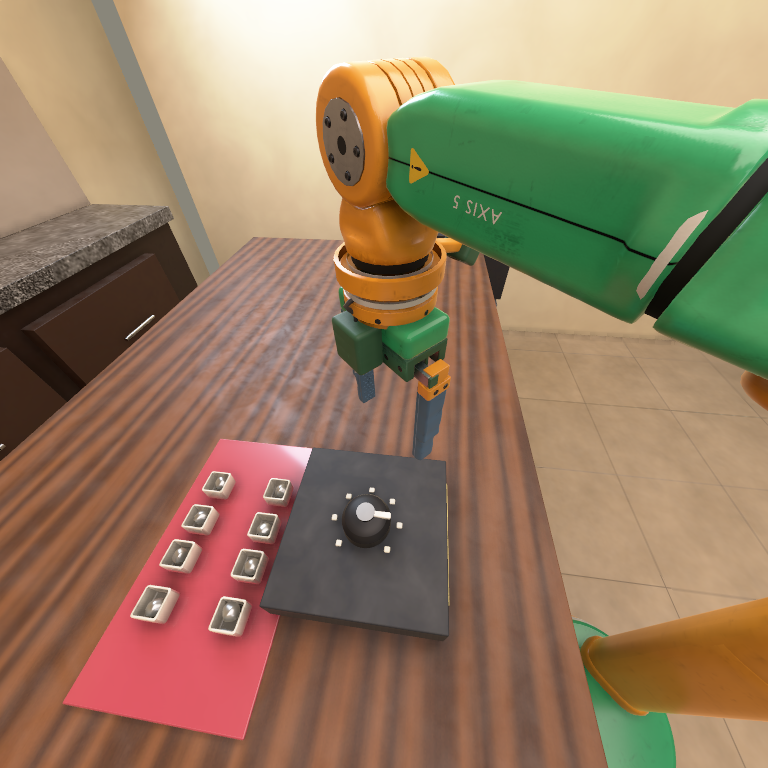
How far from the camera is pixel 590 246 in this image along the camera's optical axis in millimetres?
86

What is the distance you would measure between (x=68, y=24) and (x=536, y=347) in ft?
9.791

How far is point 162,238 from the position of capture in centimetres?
154.5

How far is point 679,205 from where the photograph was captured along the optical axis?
0.223 feet

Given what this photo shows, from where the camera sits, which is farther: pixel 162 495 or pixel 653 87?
pixel 653 87

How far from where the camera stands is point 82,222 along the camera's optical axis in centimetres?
137.9

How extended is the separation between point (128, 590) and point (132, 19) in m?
2.262

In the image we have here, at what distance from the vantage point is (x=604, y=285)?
8.8 cm

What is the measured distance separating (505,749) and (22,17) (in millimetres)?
2695

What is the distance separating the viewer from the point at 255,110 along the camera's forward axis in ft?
5.056

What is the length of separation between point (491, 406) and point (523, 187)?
0.579 metres

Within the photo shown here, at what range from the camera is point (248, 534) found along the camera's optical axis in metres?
0.433

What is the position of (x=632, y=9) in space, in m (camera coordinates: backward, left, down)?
(-1.184, -0.954, -1.438)

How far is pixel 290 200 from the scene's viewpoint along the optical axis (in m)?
1.815

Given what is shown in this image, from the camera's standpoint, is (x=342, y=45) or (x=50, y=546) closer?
(x=50, y=546)

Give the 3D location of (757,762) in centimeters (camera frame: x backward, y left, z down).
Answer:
(-84.0, -101.7, 103.1)

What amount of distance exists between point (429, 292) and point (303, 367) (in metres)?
0.576

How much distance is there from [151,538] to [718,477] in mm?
2134

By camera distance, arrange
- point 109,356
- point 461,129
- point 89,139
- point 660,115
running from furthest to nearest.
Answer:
1. point 89,139
2. point 109,356
3. point 461,129
4. point 660,115

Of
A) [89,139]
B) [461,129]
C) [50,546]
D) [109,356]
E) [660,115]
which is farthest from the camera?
[89,139]

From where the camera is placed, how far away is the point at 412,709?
0.333m

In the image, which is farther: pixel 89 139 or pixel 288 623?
pixel 89 139

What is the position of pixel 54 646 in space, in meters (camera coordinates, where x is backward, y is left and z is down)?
(-0.373, 0.399, 0.318)
